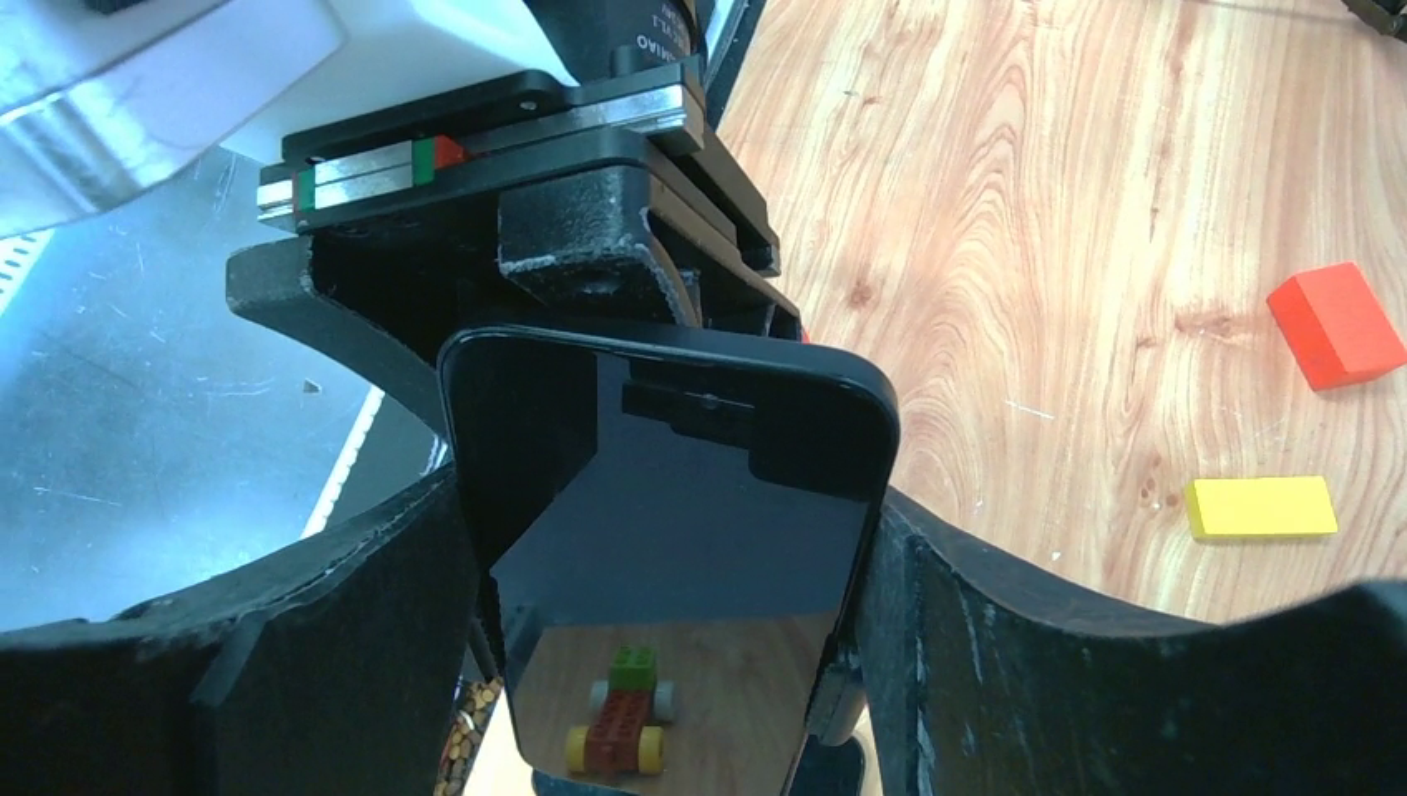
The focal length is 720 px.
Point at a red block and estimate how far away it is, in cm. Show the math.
Location: (1336, 327)
Opposite edges: (1305, 273), (1366, 380)
Size in the image = sqrt((1366 - 1305)**2 + (380 - 273)**2) = 123 px
Physical size ~ 5.2 cm
Depth = focal length * physical size / size in the image = 720 * 5.2 / 123 = 30.4 cm
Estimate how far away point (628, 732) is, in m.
0.15
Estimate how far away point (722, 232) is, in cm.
14.6
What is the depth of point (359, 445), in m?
0.42
